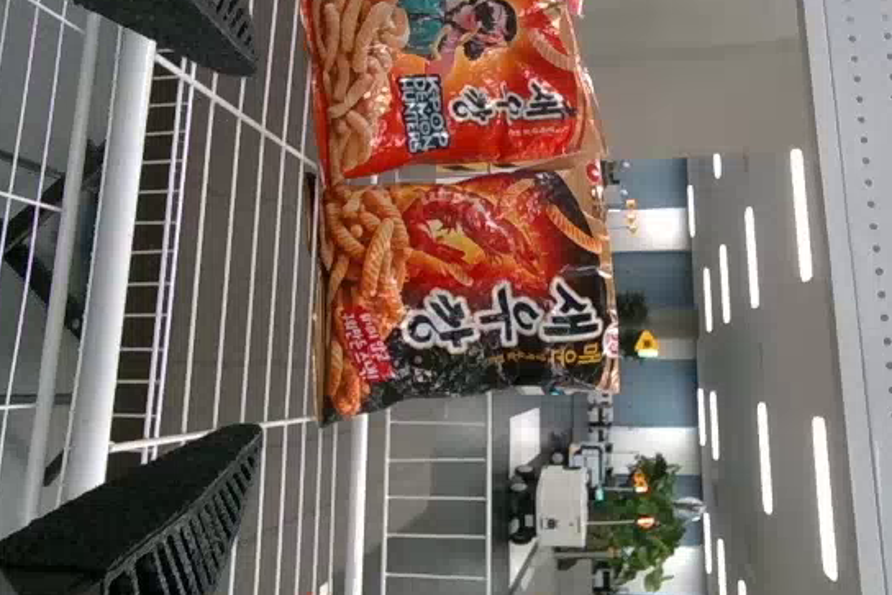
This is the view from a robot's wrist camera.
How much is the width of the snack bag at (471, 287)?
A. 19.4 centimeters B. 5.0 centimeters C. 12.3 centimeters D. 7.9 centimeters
A.
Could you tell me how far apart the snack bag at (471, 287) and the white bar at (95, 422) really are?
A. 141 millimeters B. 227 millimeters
B.
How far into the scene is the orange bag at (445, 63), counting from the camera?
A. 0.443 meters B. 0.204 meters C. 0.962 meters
A.
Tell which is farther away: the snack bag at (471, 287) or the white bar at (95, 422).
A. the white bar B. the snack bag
B.
